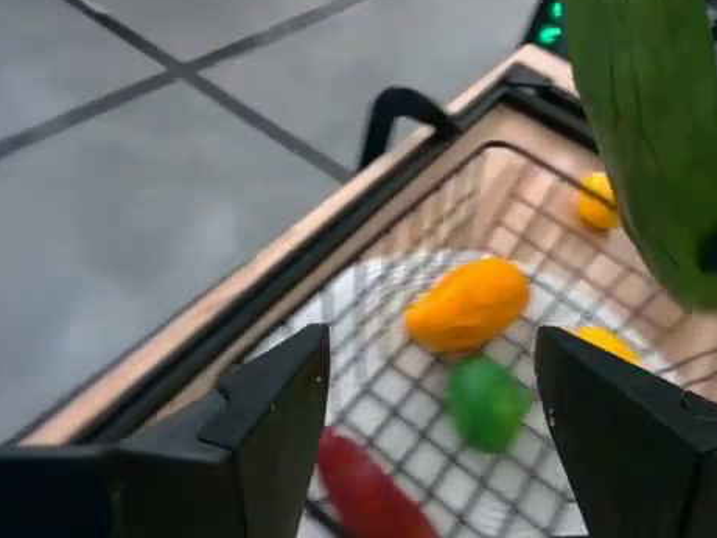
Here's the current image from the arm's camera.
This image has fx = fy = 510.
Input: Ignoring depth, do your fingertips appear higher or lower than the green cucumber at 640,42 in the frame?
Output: In the frame, the fingertips appear lower than the green cucumber at 640,42.
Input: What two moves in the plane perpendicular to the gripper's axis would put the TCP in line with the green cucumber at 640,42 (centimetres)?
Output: Move 6.6 centimetres right and 6.7 centimetres up.
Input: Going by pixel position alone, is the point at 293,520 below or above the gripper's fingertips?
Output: In the image, the point at 293,520 is below the gripper's fingertips.
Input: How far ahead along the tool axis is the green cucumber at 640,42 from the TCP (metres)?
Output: Looks like 0.076 metres.
